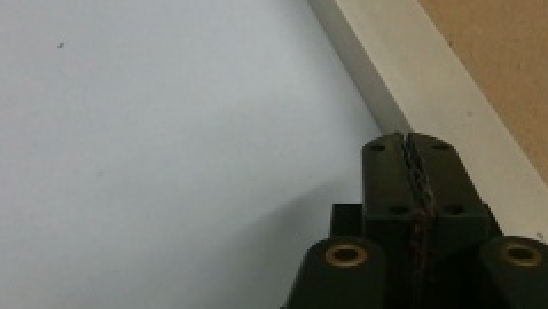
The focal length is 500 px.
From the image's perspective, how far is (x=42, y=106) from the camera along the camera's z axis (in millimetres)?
154

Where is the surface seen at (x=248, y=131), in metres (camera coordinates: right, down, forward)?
(-0.007, -0.007, 0.145)

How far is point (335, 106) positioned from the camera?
0.478 feet

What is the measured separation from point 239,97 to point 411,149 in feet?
0.22

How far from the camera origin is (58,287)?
0.13m

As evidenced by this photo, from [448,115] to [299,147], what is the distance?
0.04m

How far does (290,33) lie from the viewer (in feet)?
0.53

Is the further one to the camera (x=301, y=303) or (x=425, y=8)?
(x=425, y=8)

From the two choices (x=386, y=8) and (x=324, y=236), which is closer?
(x=324, y=236)

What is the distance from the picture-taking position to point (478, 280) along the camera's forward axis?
0.227 feet

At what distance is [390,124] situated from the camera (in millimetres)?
131

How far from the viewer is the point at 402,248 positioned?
77 mm

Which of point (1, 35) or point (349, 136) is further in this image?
point (1, 35)

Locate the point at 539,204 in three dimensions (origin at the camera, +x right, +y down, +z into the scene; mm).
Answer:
(65, 12, 113)

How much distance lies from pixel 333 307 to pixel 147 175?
0.09 m

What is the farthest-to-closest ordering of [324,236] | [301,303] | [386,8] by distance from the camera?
[386,8]
[324,236]
[301,303]

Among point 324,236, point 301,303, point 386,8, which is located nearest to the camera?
point 301,303

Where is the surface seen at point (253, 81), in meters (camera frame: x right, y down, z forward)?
(-0.006, -0.022, 0.154)

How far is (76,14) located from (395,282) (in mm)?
140

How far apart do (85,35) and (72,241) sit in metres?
0.07

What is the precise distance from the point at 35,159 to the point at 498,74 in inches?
5.39

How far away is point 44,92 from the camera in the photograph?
0.16 m

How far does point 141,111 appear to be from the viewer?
151 millimetres
